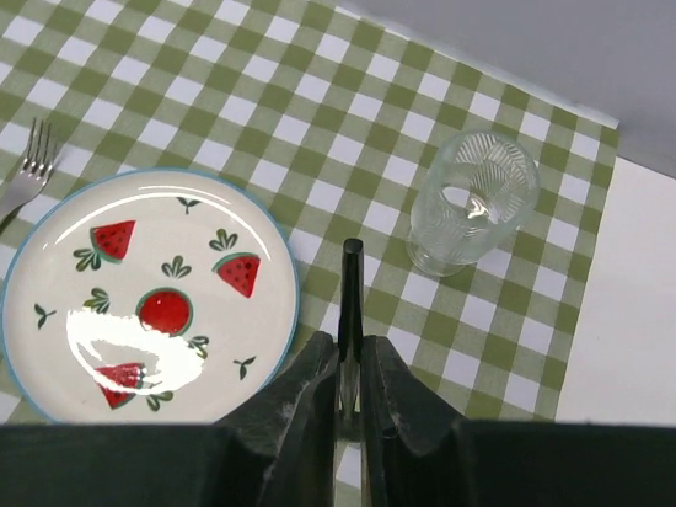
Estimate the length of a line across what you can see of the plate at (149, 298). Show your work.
Actual span ≈ 20.5 cm
Edge pixels: (1, 297), (297, 293)
Span in the image = √((297 - 1)² + (297 - 293)²) = 296 px
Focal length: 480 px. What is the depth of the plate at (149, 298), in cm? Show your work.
Distance = focal length · actual span / span in the image = 480 · 20.5 / 296 = 33.2 cm
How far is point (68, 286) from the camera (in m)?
0.35
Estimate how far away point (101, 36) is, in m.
0.42
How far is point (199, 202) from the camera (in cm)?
37.8
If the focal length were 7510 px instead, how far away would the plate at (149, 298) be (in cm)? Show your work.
Distance = focal length · actual span / span in the image = 7510 · 20.5 / 296 = 520.1 cm
